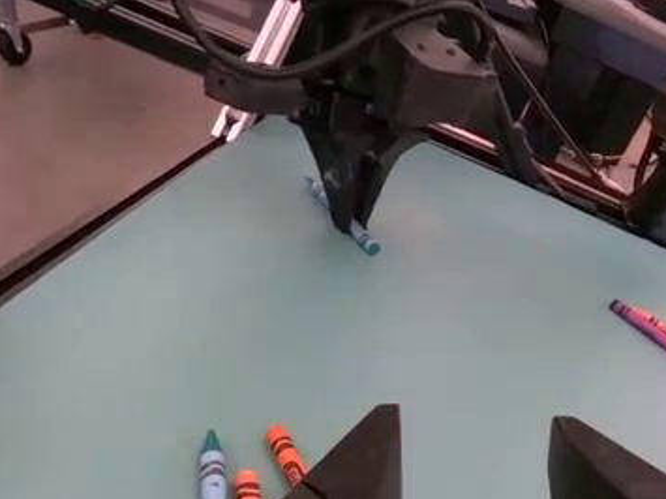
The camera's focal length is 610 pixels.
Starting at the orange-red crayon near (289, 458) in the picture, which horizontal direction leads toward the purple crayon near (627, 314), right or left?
Right.
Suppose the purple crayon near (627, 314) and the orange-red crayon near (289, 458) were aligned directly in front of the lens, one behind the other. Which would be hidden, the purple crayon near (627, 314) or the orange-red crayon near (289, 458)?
The purple crayon.
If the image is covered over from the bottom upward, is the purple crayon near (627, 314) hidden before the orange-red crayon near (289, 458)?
No.
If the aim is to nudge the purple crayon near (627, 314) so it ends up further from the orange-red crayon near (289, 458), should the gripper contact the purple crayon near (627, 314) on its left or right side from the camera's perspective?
Left.
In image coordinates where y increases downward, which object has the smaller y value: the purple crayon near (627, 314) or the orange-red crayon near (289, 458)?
The purple crayon.
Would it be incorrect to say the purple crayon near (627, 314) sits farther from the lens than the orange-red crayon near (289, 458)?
No.
